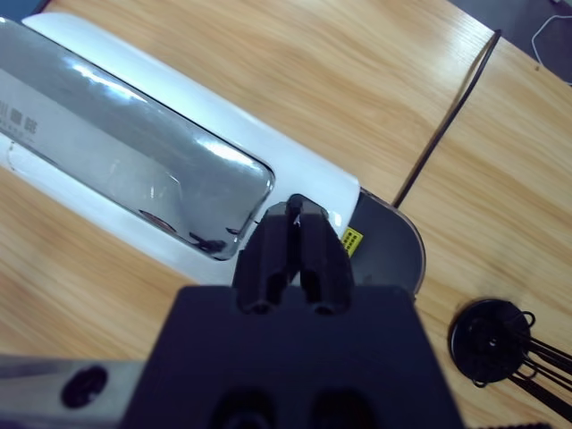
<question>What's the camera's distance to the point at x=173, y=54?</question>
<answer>approx. 0.331 meters</answer>
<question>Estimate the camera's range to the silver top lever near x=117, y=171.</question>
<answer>approx. 0.120 meters</answer>
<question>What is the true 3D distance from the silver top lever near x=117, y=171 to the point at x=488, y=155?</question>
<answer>approx. 0.408 meters</answer>
